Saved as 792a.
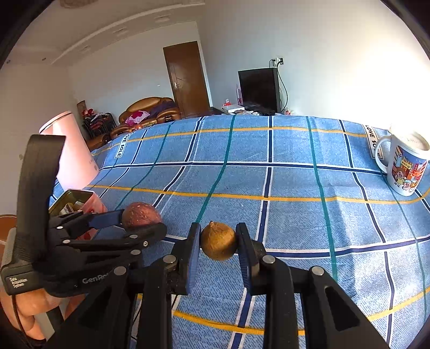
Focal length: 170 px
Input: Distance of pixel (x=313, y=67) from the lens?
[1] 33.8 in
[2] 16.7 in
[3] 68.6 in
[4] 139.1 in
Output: [1] 33.8 in
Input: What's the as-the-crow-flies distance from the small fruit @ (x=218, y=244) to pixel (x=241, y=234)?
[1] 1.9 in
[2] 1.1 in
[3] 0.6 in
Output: [3] 0.6 in
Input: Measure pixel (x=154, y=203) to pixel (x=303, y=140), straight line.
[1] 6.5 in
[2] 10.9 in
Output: [2] 10.9 in
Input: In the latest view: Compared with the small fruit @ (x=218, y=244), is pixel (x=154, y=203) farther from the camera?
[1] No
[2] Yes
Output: [2] Yes
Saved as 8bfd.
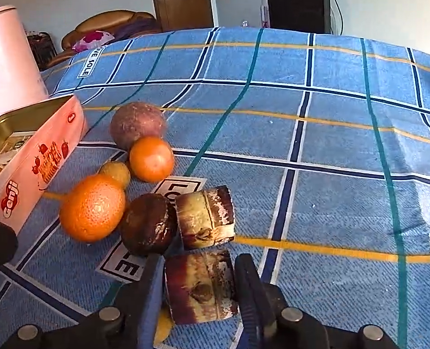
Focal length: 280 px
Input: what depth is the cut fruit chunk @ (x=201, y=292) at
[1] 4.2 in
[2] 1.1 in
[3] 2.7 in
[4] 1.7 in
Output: [1] 4.2 in
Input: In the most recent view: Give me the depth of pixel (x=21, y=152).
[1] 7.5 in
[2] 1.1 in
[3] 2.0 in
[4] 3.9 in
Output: [1] 7.5 in
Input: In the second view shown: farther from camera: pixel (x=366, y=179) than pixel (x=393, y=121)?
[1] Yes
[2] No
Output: [2] No
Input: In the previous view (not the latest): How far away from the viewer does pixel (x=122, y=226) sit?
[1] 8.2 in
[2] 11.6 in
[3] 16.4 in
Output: [1] 8.2 in
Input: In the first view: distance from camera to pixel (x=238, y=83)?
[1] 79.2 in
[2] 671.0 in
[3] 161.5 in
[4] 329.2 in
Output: [1] 79.2 in
